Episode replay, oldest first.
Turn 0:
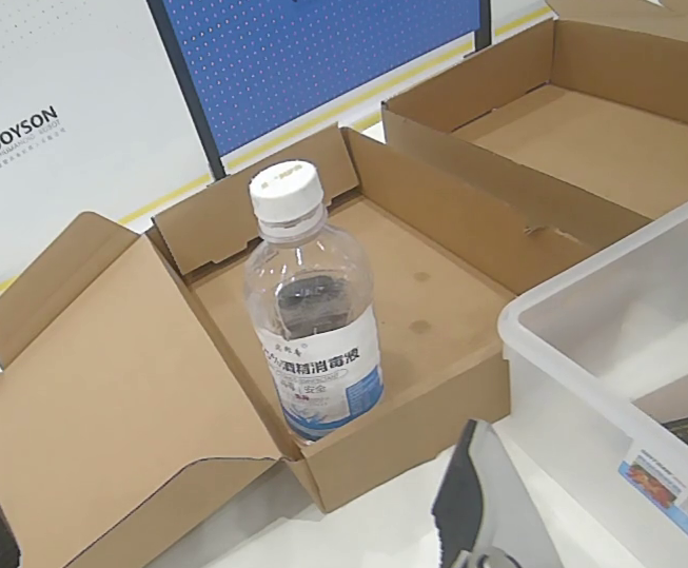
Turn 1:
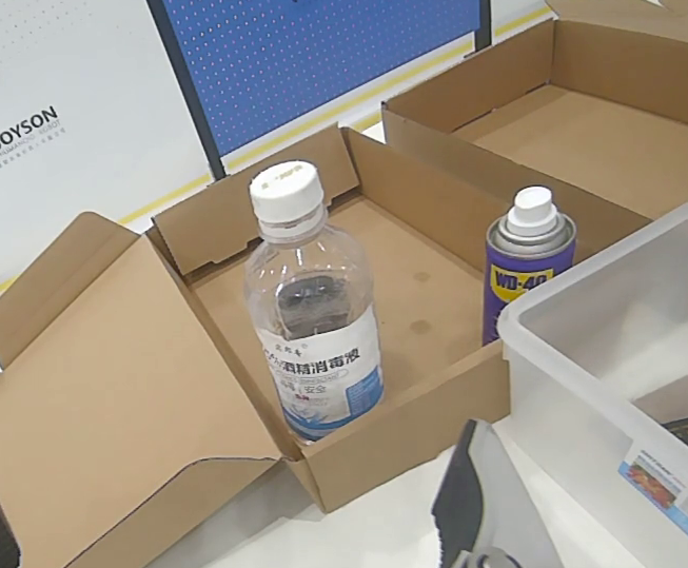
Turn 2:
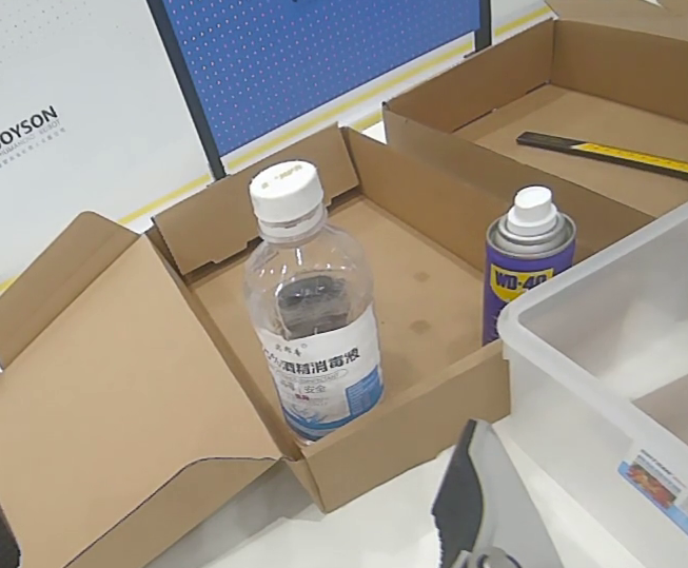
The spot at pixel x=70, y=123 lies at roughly 212.1 cm from the camera.
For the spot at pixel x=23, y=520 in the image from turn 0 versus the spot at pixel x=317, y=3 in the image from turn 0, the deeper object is the spot at pixel x=317, y=3 in the image from turn 0.
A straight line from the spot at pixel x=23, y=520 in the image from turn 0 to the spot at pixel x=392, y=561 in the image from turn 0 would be 25.0 cm long.
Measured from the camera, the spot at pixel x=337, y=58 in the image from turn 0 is 264.5 cm away.
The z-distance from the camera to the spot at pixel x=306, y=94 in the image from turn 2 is 265.2 cm.
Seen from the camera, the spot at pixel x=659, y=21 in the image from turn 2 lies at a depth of 65.0 cm.
